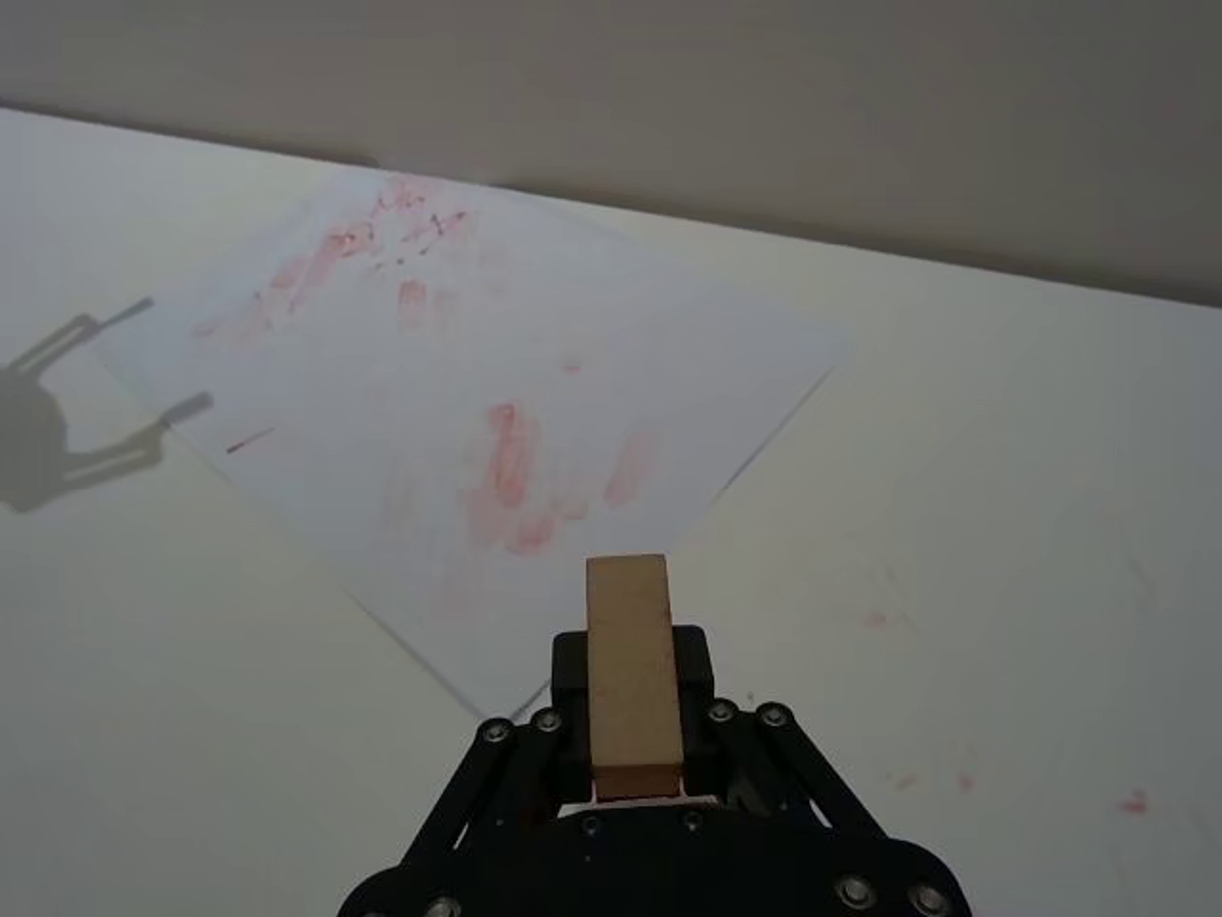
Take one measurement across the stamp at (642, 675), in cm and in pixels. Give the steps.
Real span: about 1.8 cm
Edges: (588, 679), (676, 674)
Span in pixels = sqrt((676 - 588)^2 + (679 - 674)^2) = 88 px
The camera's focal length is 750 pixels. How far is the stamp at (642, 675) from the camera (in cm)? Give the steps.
Distance = focal length * real span / span in pixels = 750 * 1.8 / 88 = 15.3 cm
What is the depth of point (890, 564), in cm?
25.0
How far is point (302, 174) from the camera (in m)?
0.41
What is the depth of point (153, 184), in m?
0.41
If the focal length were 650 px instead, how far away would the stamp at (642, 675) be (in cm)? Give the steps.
Distance = focal length * real span / span in pixels = 650 * 1.8 / 88 = 13.3 cm
